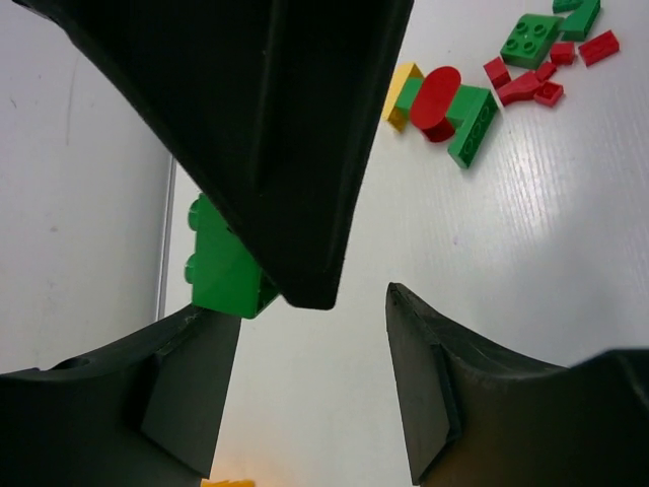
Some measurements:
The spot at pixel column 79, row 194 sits 22.6 in from the camera.
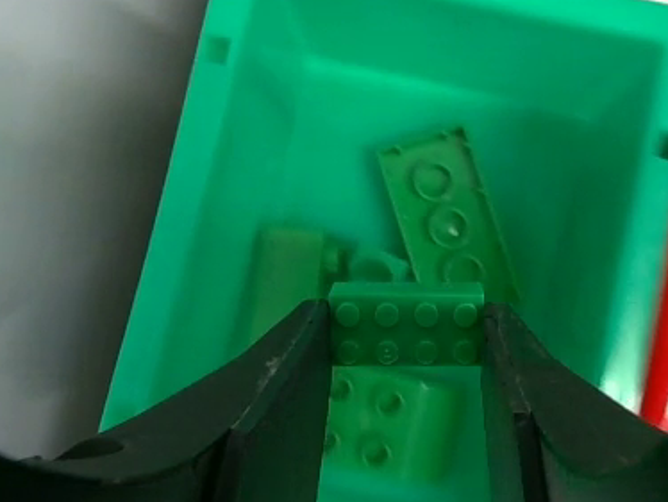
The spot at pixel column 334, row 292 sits 5.8 in from the camera.
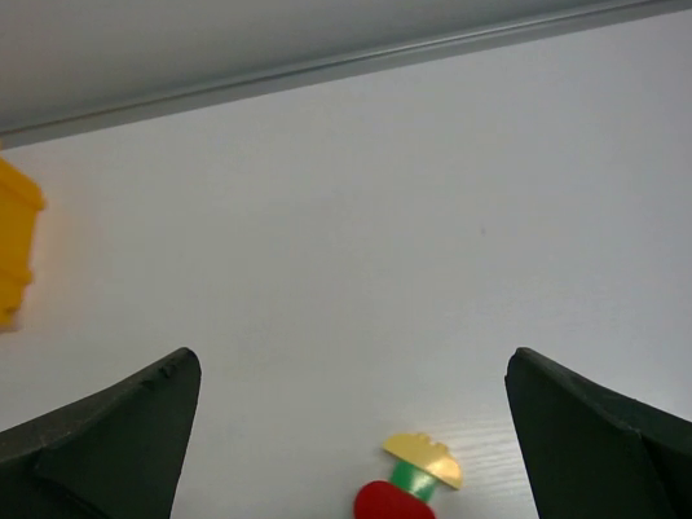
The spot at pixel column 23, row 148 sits 23.9 in from the camera.
